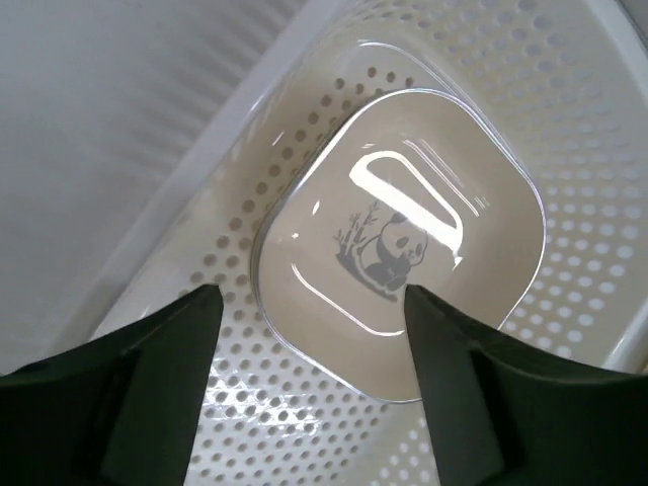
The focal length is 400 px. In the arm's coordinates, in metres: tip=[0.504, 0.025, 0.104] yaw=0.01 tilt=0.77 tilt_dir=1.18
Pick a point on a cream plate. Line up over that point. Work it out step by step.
Cream plate: pixel (412, 196)
Spot straight below the gripper: (267, 253)
Error right in the image ≈ 0.089 m
Error up in the image ≈ 0.028 m
Image right, in the arm's axes = (cos(yaw), sin(yaw)) = (cos(0.01), sin(0.01)) = (1.000, 0.010)
Image up, in the arm's axes = (-sin(yaw), cos(yaw)) = (-0.010, 1.000)
Move = error right × image right + error up × image up = 0.089 × (1.000, 0.010) + 0.028 × (-0.010, 1.000) = (0.089, 0.029) m
New position = tip + move = (0.504, 0.025) + (0.089, 0.029) = (0.593, 0.054) m
Length of the move = √(0.089² + 0.029²) = 0.094 m
Lined up before moving (within 0.02 m)? 0.094 ≥ 0.02, so no
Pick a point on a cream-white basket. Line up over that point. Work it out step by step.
Cream-white basket: pixel (550, 70)
Spot straight below the gripper: (267, 253)
Error right in the image ≈ 0.132 m
Error up in the image ≈ 0.093 m
Image right, in the arm's axes = (cos(yaw), sin(yaw)) = (cos(0.01), sin(0.01)) = (1.000, 0.010)
Image up, in the arm's axes = (-sin(yaw), cos(yaw)) = (-0.010, 1.000)
Move = error right × image right + error up × image up = 0.132 × (1.000, 0.010) + 0.093 × (-0.010, 1.000) = (0.131, 0.094) m
New position = tip + move = (0.504, 0.025) + (0.131, 0.094) = (0.635, 0.119) m
Length of the move = √(0.131² + 0.094²) = 0.161 m
Lined up before moving (within 0.02 m)? 0.161 ≥ 0.02, so no
